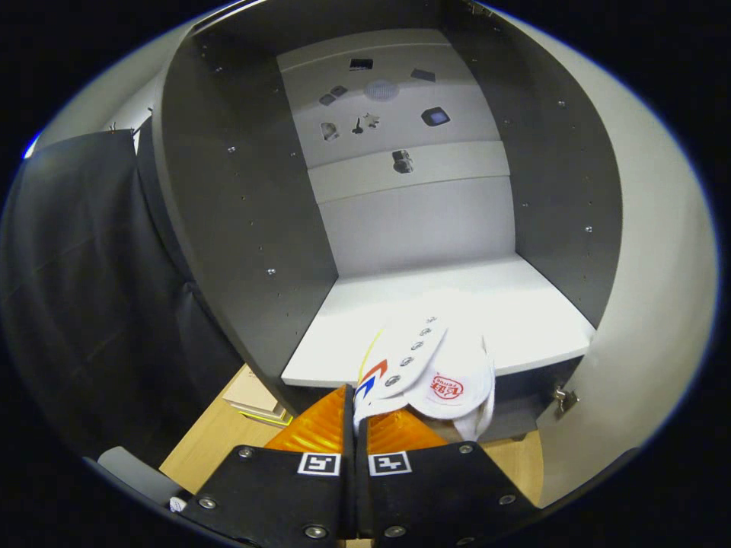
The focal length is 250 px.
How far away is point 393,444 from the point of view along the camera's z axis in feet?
0.255

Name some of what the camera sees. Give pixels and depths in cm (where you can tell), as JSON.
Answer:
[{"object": "white shelf", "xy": [522, 315], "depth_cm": 23.9}, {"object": "white shoe", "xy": [422, 370]}]

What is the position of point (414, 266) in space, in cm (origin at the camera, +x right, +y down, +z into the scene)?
(8.8, -1.7, 44.3)

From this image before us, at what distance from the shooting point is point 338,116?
342 mm

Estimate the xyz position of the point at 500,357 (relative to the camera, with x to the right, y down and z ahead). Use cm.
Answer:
(12.5, 8.6, 19.3)

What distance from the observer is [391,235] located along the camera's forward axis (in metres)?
0.424

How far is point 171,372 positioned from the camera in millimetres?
667

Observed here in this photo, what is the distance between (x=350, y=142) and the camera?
362 mm

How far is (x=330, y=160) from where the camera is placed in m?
0.381

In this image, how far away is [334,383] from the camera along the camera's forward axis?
214 mm

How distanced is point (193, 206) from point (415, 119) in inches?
14.12

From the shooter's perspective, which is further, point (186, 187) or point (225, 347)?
point (225, 347)

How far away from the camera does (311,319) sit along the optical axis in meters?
0.324

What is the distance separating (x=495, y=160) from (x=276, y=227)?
0.357 metres

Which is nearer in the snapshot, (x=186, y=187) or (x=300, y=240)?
(x=186, y=187)

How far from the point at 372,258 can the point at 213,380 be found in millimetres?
876

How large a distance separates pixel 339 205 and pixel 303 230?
0.099 metres

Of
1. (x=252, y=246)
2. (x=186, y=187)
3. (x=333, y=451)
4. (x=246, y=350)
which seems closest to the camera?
(x=333, y=451)
